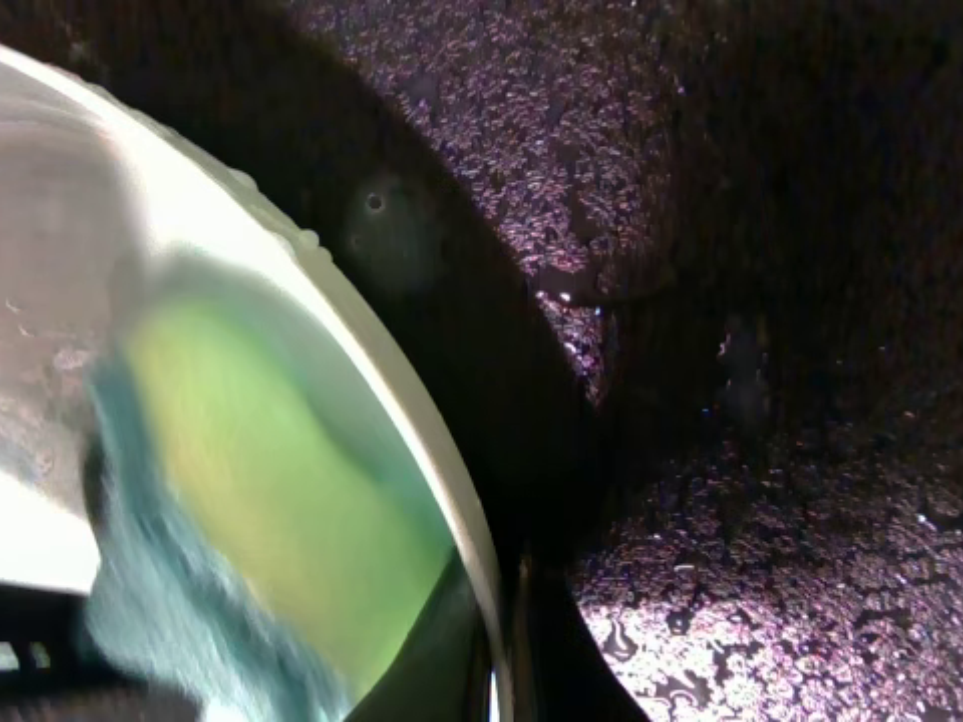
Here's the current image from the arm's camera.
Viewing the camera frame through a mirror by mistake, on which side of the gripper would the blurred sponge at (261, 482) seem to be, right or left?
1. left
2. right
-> 2.
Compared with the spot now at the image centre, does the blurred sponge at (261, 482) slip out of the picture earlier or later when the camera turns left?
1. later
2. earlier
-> 1.
